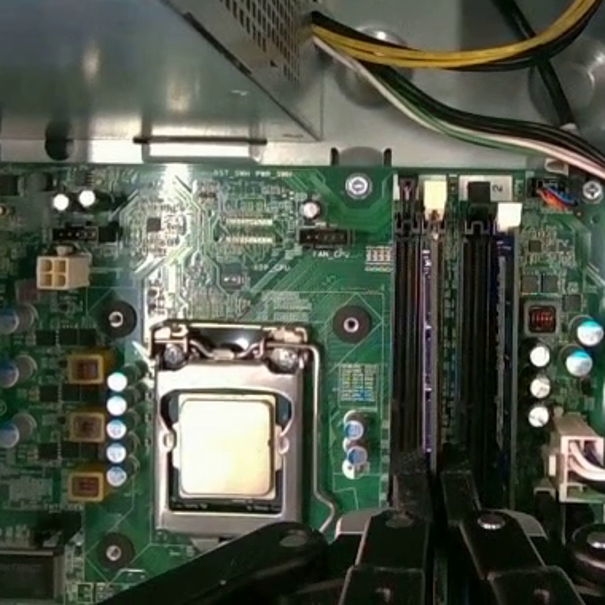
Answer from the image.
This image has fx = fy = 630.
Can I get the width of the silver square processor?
roughly 3.0 centimetres
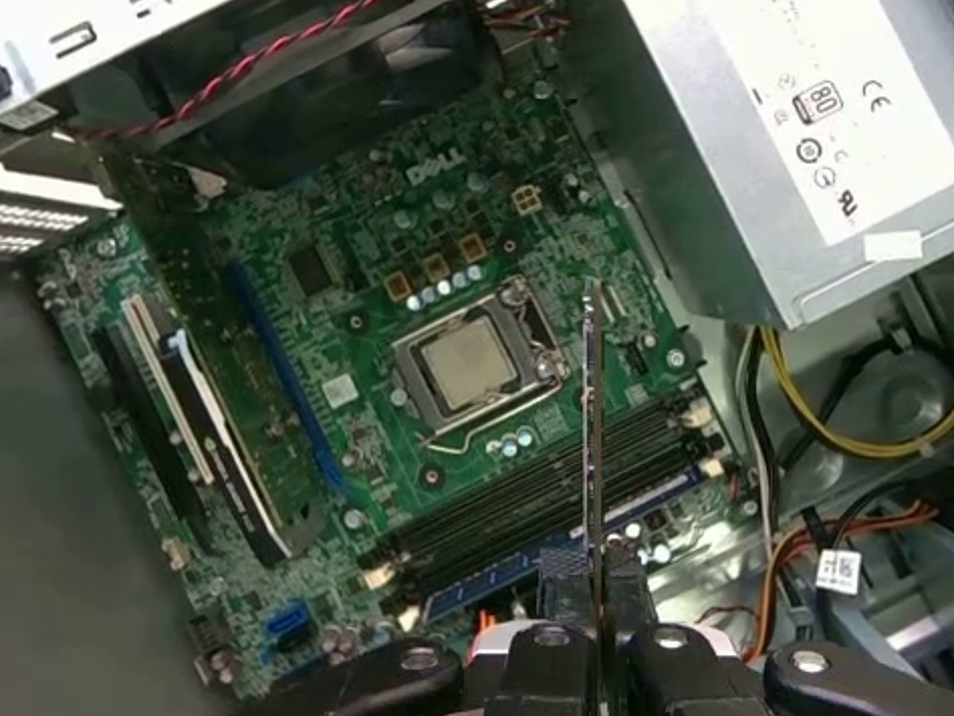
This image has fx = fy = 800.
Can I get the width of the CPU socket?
roughly 6.6 centimetres
